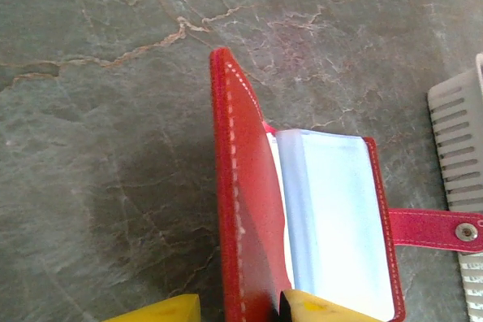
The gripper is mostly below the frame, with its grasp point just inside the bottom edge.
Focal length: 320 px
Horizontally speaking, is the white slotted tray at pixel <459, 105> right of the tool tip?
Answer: yes
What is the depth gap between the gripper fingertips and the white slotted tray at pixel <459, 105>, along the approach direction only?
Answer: 18.1 centimeters
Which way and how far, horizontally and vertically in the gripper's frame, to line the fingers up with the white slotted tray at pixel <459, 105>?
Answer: right by 16.8 centimeters, up by 2.4 centimeters
